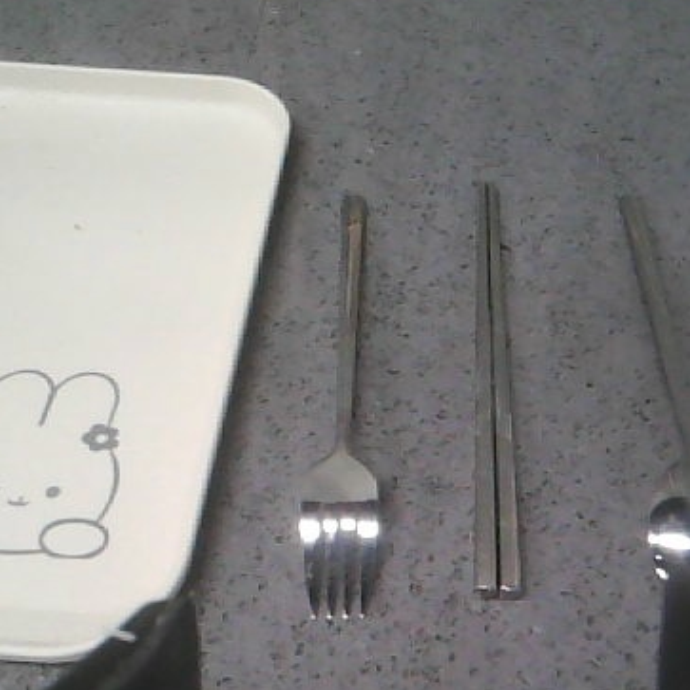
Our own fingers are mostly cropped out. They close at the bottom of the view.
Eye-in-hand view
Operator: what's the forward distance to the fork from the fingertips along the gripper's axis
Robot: About 16.5 centimetres, forward only.
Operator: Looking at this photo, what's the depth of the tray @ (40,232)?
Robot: 36.9 centimetres, roughly.
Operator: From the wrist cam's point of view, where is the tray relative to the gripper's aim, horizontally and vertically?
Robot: It needs 15.3 centimetres to the left and 0.5 centimetres up.
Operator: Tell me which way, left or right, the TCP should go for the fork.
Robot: I'm going with left.
